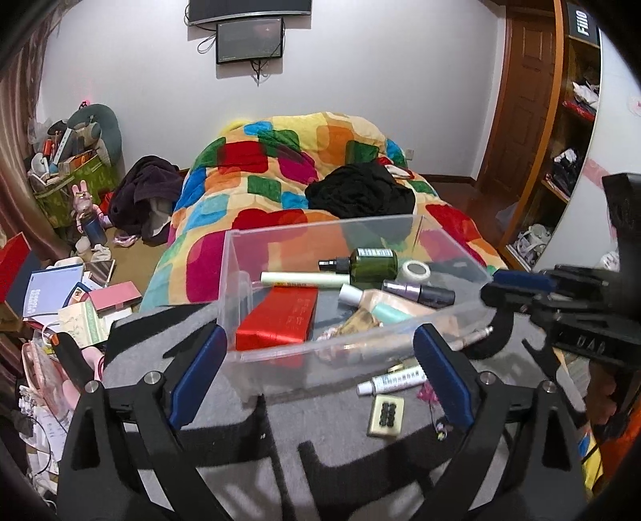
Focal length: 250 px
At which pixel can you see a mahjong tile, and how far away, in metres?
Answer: 387,415, 0.159 metres
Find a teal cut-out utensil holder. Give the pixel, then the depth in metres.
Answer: no teal cut-out utensil holder in this image
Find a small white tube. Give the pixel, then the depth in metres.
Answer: 391,380, 0.188 metres
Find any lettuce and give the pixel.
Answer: can't see any lettuce
